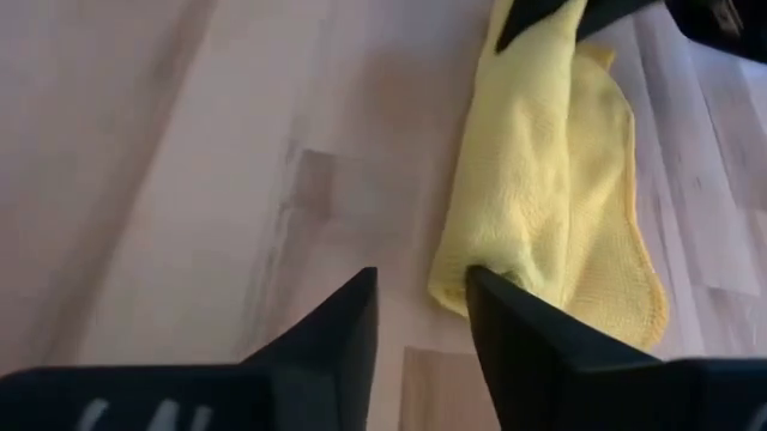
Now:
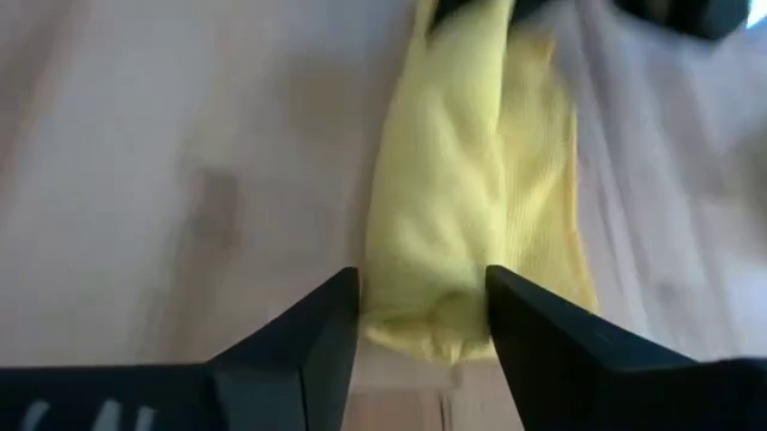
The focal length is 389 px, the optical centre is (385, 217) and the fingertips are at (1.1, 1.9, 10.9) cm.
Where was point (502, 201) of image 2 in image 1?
[568, 197]
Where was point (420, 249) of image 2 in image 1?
[488, 232]
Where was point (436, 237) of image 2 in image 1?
[503, 223]
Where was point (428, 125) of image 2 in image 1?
[503, 124]
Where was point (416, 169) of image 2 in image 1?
[492, 164]
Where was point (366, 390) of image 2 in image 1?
[440, 351]
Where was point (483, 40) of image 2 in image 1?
[553, 50]
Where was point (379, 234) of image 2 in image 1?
[456, 218]
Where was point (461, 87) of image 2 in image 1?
[534, 92]
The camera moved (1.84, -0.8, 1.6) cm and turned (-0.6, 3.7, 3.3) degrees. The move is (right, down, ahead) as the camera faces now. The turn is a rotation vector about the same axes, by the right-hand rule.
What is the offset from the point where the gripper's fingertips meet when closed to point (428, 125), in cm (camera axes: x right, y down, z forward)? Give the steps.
Match in image 1: (503, 124)
Lens distortion: small
Without the rotation = (503, 124) rotated by (0.6, -3.7, -3.3) degrees = (471, 115)
Disparity in x = 471 - 428 = 43 px
Pixels from centre = 471 - 385 = 86 px
Depth = (focal length * move right - pixels from centre * move ahead) / disparity = (389 * 1.84 - 86 * 1.6) / 43 = (715.76 - 137.6) / 43 = 578.16 / 43 = 13.4 cm
Right of the camera = (x - centre x) * depth / focal length = (428 - 385) * 13.4 / 389 = 1.5 cm
Down from the camera = (y - centre y) * depth / focal length = (125 - 217) * 13.4 / 389 = -3.2 cm
From the fingertips = (right, down, depth) - fingertips = (1.5, -3.2, 13.4) - (1.1, 1.9, 10.9) = (0.4, -5.1, 2.5) cm
Would the fingertips close on that exact spot? no
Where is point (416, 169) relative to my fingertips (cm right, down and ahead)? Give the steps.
Match in image 1: (492, 164)
Lens distortion: small
Without the rotation = (492, 164) rotated by (0.6, -3.7, -3.3) degrees = (462, 155)
Disparity in x = 462 - 416 = 46 px
Pixels from centre = 462 - 385 = 77 px
Depth = (focal length * move right - pixels from centre * move ahead) / disparity = (389 * 1.84 - 77 * 1.6) / 46 = (715.76 - 123.2) / 46 = 592.56 / 46 = 12.9 cm
Right of the camera = (x - centre x) * depth / focal length = (416 - 385) * 12.9 / 389 = 1.0 cm
Down from the camera = (y - centre y) * depth / focal length = (169 - 217) * 12.9 / 389 = -1.6 cm
From the fingertips = (right, down, depth) - fingertips = (1.0, -1.6, 12.9) - (1.1, 1.9, 10.9) = (-0.1, -3.5, 2.0) cm
Would the fingertips close on that exact spot? no
